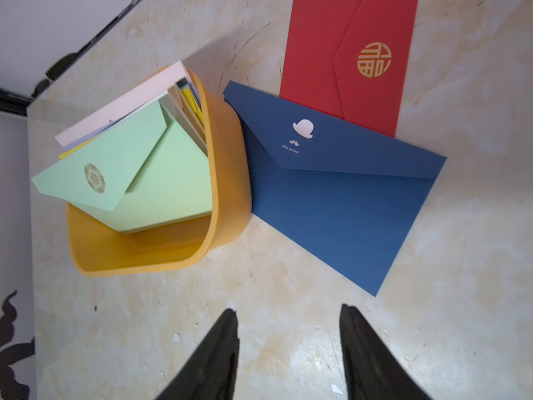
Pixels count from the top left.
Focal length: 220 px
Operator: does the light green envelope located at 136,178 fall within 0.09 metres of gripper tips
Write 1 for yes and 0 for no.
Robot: 0
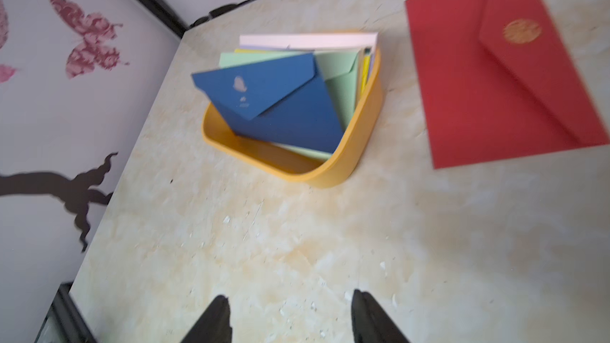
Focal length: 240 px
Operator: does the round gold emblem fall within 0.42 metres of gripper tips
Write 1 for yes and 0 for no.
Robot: 1
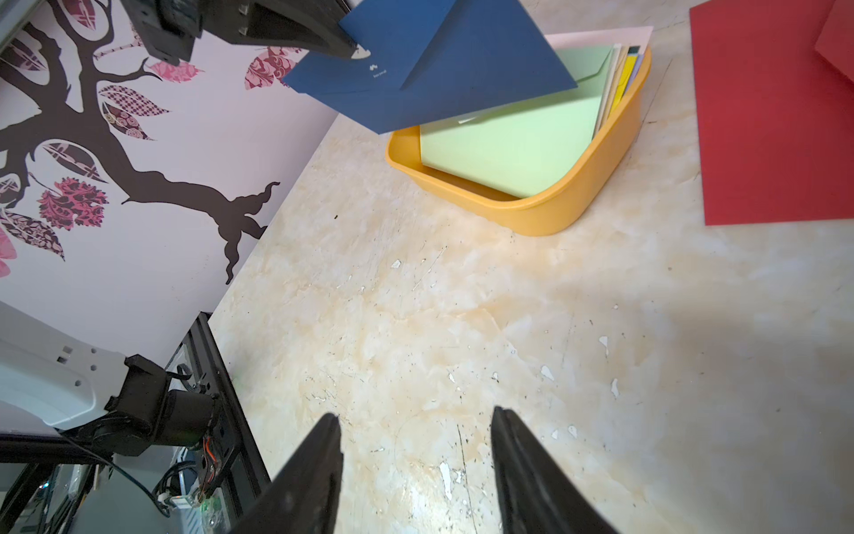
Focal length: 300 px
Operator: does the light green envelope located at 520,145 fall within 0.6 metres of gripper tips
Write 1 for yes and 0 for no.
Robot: 1
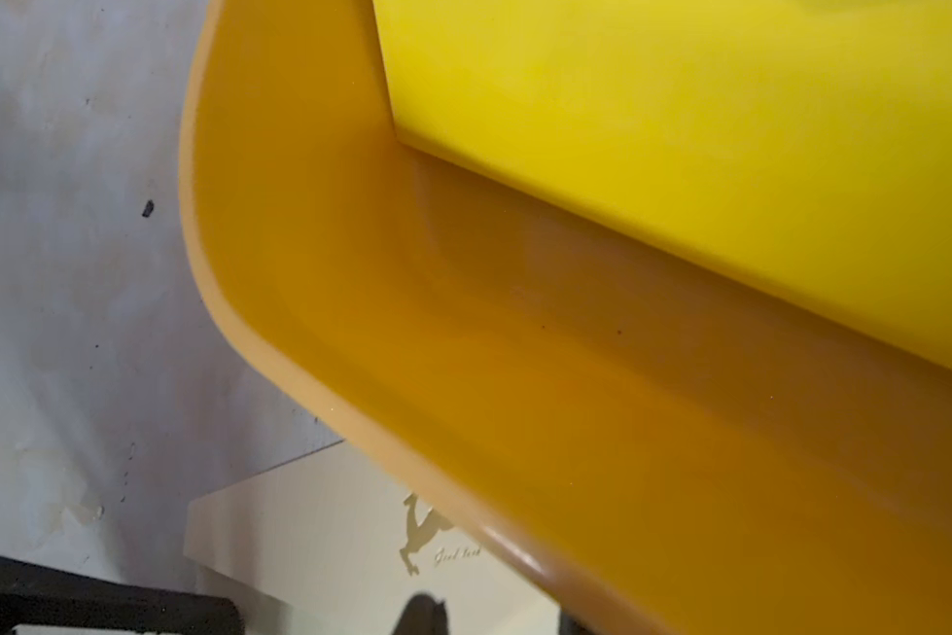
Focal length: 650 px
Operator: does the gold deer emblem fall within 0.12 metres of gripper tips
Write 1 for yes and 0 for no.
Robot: 1
